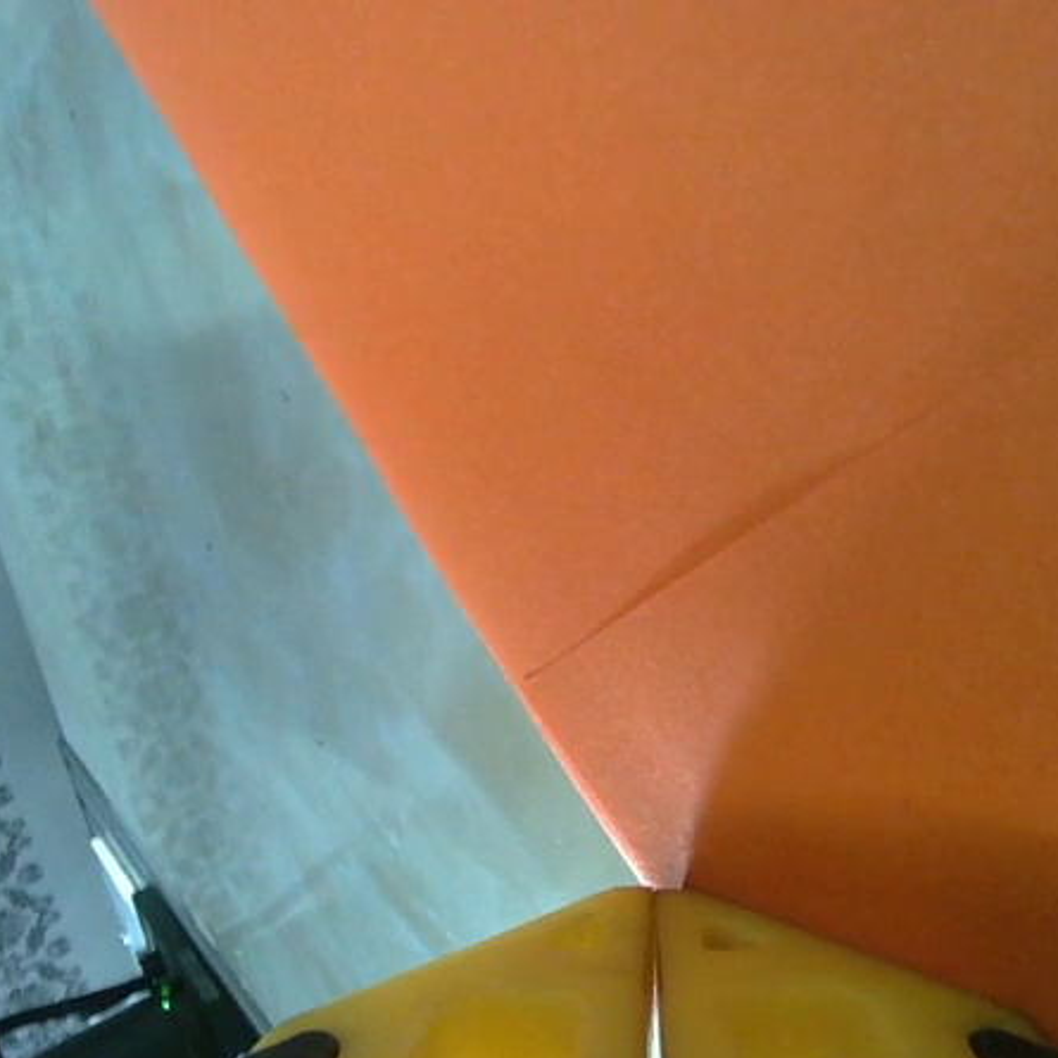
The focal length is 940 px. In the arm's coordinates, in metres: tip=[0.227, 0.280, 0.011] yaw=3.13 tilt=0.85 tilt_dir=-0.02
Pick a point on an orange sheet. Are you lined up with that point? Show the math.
Orange sheet: pixel (885, 402)
Going straight down, the gripper lands at: (687, 917)
Error right in the image ~ 0.017 m
Error up in the image ~ 0.057 m
Image right, in the arm's axes = (cos(yaw), sin(yaw)) = (cos(3.13), sin(3.13)) = (-1.000, 0.012)
Image up, in the arm's axes = (-sin(yaw), cos(yaw)) = (-0.012, -1.000)
Move = error right * image right + error up * image up = 0.017 * (-1.000, 0.012) + 0.057 * (-0.012, -1.000) = (-0.018, -0.057) m
New position = tip + move = (0.227, 0.280) + (-0.018, -0.057) = (0.209, 0.223) m
Length of the move = sqrt((-0.018)**2 + (-0.057)**2) = 0.060 m
Lined up (within 0.02 m)? 0.060 >= 0.02, so no
